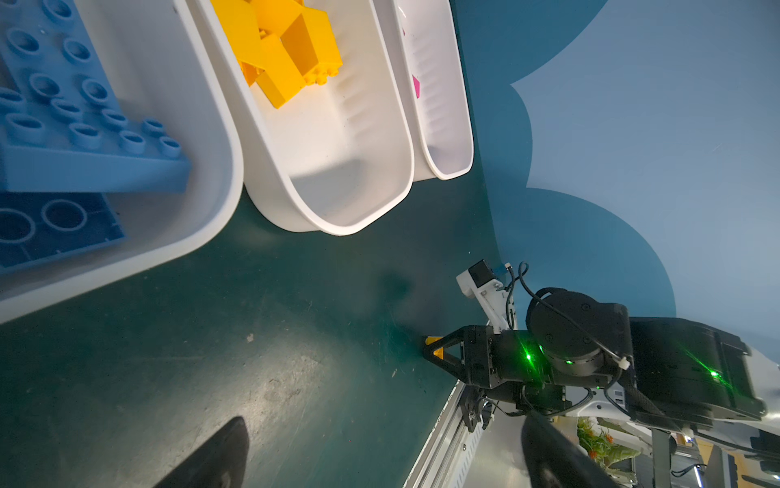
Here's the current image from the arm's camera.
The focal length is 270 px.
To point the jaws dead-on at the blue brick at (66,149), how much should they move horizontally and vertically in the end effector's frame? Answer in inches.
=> Left by 4.9 inches, up by 3.0 inches
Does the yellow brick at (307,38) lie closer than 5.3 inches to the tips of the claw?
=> Nope
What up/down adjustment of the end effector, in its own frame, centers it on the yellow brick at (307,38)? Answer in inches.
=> Up by 5.5 inches
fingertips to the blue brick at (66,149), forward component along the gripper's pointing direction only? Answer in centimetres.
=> 5.6 centimetres
